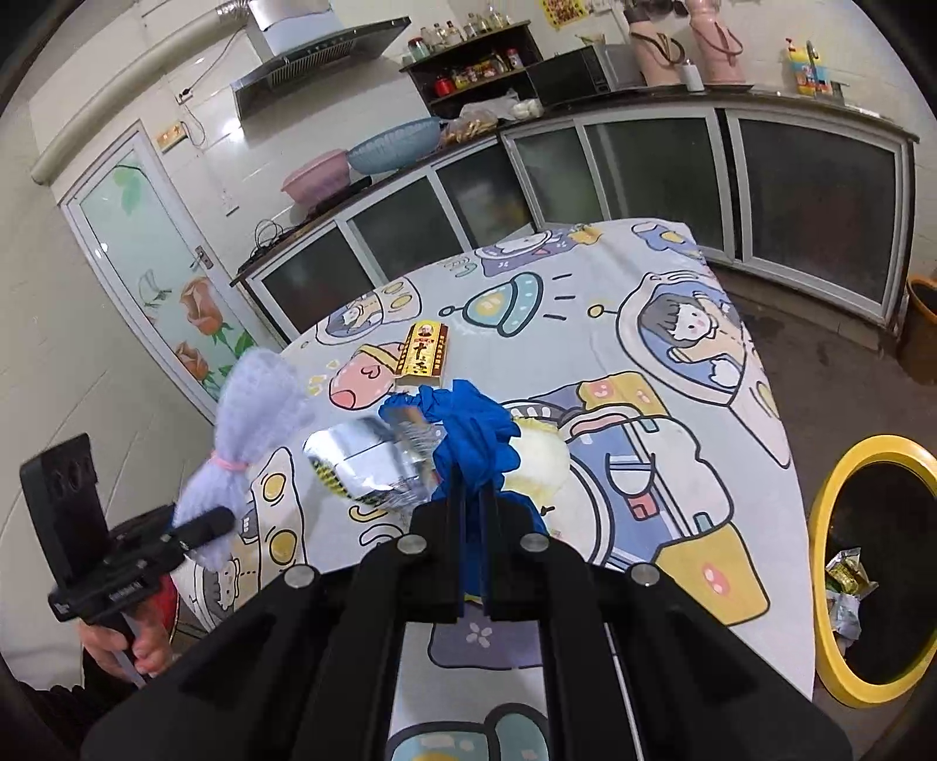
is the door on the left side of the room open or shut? the door is shut.
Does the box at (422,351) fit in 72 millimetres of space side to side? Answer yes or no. Yes
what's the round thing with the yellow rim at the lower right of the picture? it's a trash bin with a few wrappers in it.
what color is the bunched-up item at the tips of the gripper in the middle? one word blue
